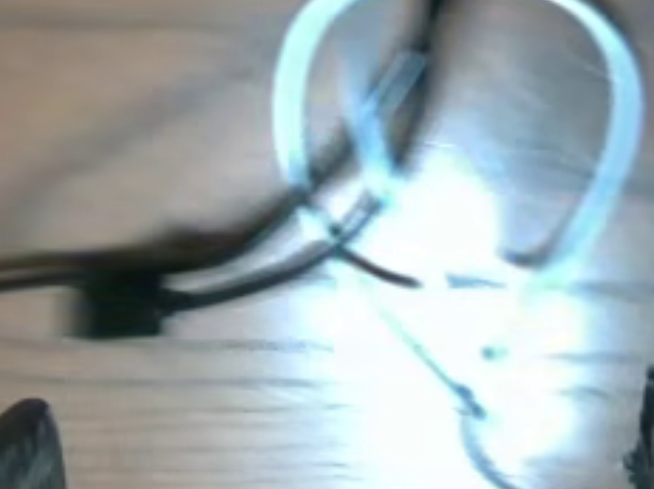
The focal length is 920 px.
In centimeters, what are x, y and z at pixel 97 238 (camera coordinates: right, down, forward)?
(-6.0, -0.2, 24.0)

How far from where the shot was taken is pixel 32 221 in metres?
0.243

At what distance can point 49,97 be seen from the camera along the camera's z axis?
22.6 cm

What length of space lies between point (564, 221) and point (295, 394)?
0.277ft

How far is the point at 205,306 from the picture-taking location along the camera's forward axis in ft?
0.786

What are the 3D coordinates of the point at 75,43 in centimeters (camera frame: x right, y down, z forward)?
(-6.1, -4.9, 21.8)

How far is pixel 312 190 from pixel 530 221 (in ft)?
0.166

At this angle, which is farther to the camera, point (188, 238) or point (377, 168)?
point (188, 238)

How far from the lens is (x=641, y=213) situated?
19.9 centimetres

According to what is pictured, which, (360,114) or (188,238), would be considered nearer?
(360,114)

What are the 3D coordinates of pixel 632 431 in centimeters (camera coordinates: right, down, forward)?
(7.2, 4.4, 22.2)

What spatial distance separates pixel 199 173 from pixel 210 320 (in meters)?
0.040

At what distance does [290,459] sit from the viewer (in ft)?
0.829

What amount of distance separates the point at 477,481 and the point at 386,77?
0.107m

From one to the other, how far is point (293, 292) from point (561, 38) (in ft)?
0.295

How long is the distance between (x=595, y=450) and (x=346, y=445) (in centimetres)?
6.3

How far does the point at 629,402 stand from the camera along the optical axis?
0.219 meters

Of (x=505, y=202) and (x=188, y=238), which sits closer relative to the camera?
(x=505, y=202)

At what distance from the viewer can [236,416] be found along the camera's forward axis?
0.252m

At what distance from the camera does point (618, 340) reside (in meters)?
0.213

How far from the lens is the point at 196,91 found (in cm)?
21.5
